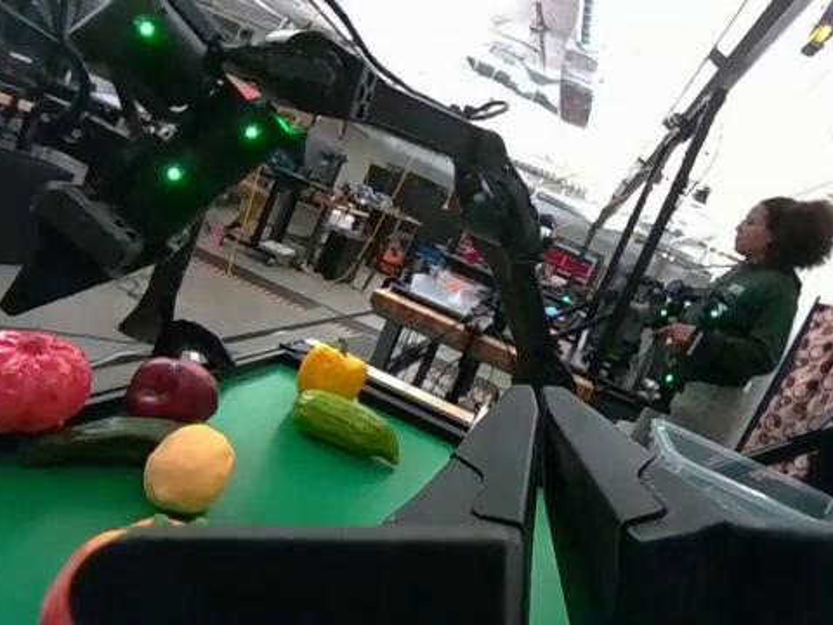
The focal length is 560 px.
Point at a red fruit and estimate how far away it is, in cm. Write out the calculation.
Position in the image: (14, 375)
Edges: (13, 332), (13, 431)
Size in pixels = 431 - 332 = 99 px
True size ~ 7.0 cm
Distance = focal length * true size / size in pixels = 560 * 7.0 / 99 = 39.6 cm
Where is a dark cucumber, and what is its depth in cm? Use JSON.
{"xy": [118, 440], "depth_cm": 41.6}
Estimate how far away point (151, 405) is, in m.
0.462
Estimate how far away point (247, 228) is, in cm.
546.4
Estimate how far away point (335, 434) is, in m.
0.603
